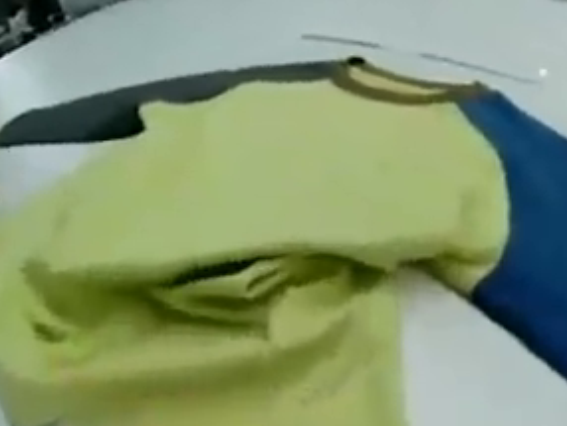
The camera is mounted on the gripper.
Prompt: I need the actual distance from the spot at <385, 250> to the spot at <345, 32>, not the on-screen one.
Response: 39.4 cm.

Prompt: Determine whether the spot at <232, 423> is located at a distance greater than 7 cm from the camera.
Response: Yes.

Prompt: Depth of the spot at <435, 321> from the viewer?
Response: 15.1 cm.

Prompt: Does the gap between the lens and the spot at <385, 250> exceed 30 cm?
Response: No.

